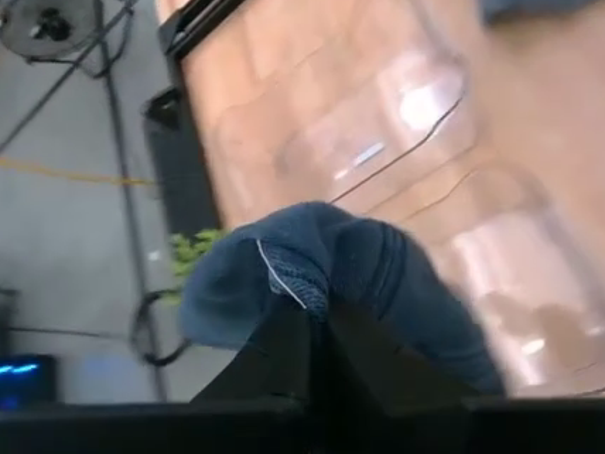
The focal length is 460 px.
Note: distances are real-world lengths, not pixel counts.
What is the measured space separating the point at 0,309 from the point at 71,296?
0.734m

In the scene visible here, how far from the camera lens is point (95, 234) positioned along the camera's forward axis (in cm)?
234.3

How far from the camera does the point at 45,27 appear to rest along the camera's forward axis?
2.323m

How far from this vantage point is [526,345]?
0.415 m

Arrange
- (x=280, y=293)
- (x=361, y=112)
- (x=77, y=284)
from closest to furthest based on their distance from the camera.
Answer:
(x=280, y=293), (x=361, y=112), (x=77, y=284)

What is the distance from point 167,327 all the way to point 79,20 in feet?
5.938

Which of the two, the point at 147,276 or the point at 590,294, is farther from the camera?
the point at 147,276

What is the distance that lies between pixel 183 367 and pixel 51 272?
123.4 centimetres

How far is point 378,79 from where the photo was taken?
546 mm

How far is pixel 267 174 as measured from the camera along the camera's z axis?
0.612 meters

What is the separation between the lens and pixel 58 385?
2.250 meters

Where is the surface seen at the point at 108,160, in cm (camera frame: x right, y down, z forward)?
(-107.3, -36.6, 242.9)

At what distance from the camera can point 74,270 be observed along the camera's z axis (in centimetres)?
238.3

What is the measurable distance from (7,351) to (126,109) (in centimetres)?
157.8

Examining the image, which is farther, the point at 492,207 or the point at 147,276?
the point at 147,276

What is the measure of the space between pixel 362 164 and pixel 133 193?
1929 millimetres

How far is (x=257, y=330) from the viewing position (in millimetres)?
80

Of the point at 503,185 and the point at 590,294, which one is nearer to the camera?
the point at 590,294

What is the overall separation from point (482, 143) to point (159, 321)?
169.2 centimetres

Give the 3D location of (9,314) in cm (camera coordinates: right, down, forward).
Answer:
(-183.0, 54.9, 269.3)

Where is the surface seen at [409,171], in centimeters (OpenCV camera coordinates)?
(11.3, -5.9, 50.3)

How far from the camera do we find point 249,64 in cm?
67.4

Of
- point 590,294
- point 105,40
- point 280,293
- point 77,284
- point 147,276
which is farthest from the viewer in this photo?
point 105,40
